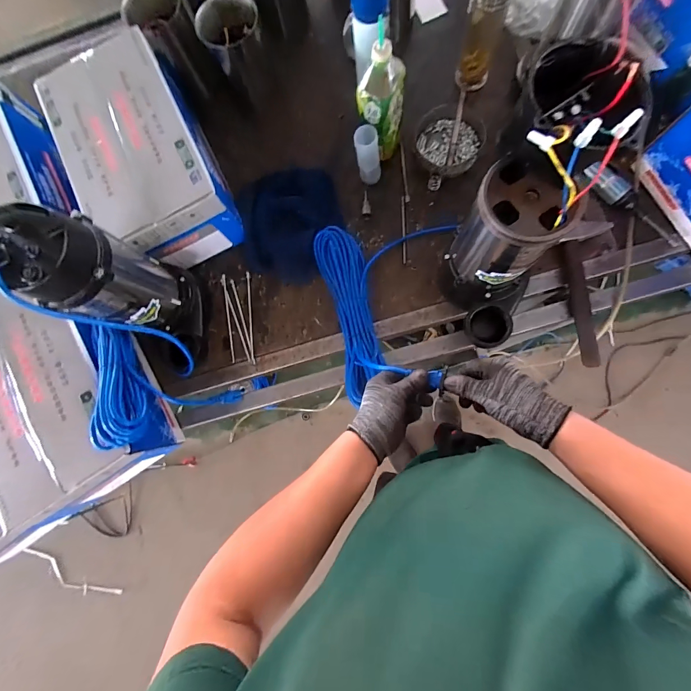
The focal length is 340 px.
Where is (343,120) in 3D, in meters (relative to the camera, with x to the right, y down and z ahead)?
(-0.004, -0.506, 0.772)

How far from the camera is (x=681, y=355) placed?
1.598m

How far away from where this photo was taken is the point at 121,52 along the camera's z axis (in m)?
0.636

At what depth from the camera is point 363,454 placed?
1.485 feet

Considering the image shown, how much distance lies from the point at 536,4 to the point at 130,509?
2057 mm

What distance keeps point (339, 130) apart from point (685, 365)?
6.229 ft

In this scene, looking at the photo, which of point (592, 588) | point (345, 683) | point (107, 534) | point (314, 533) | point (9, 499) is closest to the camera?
point (345, 683)

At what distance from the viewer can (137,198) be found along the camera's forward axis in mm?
587

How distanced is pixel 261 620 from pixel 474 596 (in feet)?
0.768

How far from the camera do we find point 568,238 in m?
0.665

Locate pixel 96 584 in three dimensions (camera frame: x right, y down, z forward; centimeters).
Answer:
(-105.6, 101.3, 145.1)

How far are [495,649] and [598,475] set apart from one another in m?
0.250

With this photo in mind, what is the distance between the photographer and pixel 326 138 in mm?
771

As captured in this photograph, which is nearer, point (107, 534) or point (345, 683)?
point (345, 683)

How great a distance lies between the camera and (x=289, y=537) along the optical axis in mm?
386

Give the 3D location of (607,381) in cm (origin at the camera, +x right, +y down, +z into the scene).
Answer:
(107.3, 14.8, 140.2)

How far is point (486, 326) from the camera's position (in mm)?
647

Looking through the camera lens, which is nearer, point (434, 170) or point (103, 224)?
point (103, 224)

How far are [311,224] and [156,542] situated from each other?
60.78 inches

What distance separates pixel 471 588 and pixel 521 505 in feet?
0.328

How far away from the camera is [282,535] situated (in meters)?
0.384

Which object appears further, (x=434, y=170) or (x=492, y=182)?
(x=434, y=170)

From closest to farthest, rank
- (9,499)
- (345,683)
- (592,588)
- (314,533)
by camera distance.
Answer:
(345,683)
(592,588)
(314,533)
(9,499)
